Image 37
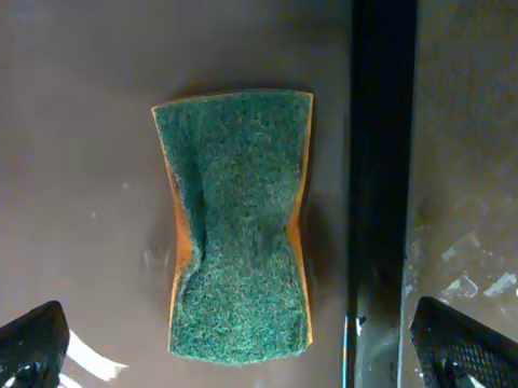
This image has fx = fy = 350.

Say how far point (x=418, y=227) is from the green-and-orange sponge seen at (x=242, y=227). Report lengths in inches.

3

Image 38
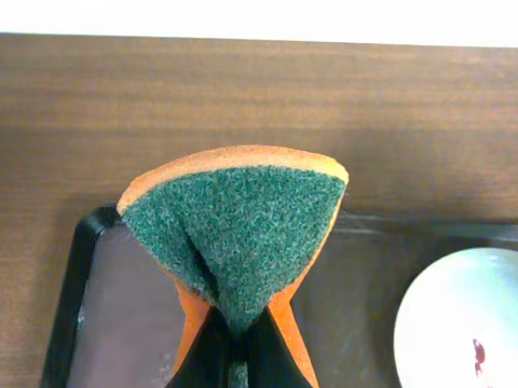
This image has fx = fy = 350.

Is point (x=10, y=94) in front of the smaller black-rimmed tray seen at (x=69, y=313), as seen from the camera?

No

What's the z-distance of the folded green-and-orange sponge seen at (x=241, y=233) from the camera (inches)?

3

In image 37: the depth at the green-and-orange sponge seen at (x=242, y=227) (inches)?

5

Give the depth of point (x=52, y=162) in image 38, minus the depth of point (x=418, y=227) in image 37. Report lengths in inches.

9

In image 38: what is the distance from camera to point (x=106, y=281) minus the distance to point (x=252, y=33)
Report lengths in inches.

-6

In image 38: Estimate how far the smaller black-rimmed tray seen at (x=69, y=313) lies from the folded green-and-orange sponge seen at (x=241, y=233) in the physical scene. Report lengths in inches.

11

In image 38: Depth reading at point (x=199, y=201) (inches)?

3

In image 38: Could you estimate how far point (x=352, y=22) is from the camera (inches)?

19

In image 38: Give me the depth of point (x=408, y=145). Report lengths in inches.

17

